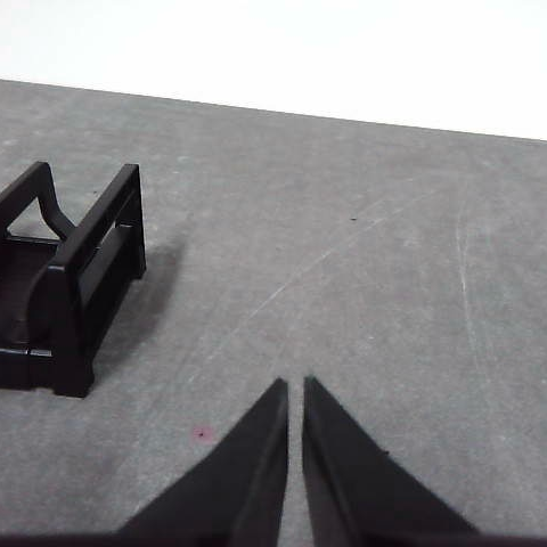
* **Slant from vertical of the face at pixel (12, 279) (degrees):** 89
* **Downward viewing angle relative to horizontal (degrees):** 34
